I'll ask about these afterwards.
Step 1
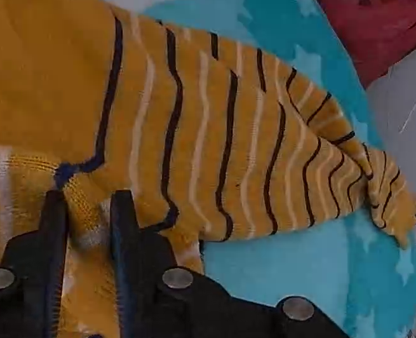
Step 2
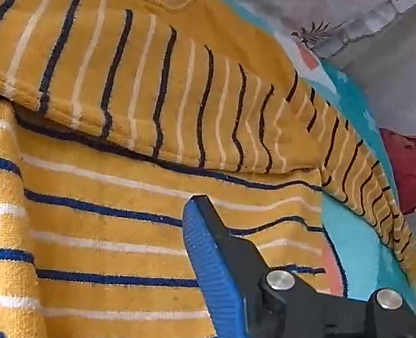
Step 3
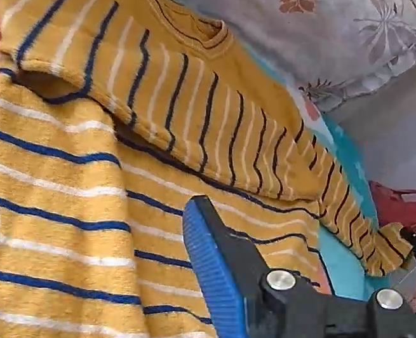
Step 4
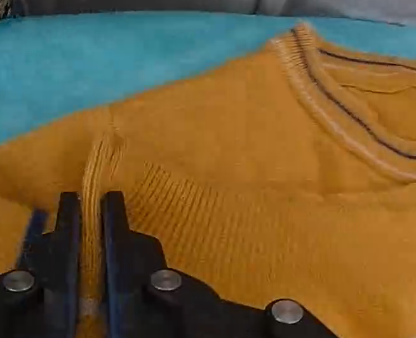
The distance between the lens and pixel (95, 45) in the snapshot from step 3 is 10 inches.
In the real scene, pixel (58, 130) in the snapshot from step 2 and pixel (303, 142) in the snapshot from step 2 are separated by 10 inches, point to point.
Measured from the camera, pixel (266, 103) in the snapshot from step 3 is 19 inches away.
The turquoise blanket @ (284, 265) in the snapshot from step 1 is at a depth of 10 inches.
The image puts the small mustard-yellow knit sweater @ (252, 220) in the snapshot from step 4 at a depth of 5 inches.
